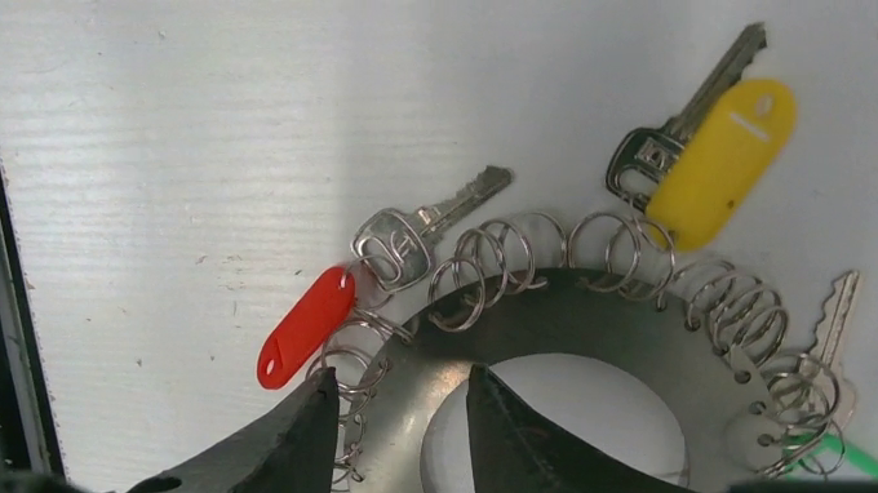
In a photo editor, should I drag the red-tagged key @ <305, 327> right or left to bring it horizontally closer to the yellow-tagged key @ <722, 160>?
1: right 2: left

1

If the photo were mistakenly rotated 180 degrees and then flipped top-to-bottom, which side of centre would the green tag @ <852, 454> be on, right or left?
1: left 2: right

1

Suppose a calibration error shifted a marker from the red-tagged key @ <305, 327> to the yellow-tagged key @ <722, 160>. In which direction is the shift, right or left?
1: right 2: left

1

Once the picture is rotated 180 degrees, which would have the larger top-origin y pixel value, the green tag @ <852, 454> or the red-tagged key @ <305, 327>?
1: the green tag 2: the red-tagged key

2

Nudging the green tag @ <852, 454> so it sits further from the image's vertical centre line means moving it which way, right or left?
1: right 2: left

1

